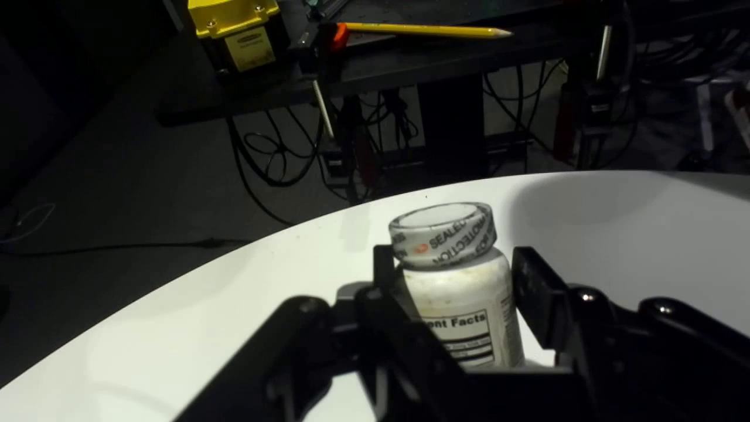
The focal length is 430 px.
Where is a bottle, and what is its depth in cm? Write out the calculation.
Pixel: (443, 235)
Endpoints: (414, 304), (510, 274)
Size in pixels = √((510 - 414)² + (304 - 274)²) = 101 px
True size ≈ 3.5 cm
Depth = focal length × true size / size in pixels = 430 × 3.5 / 101 = 14.9 cm
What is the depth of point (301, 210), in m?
1.475
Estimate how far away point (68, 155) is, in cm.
219.9
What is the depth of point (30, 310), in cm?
142.3
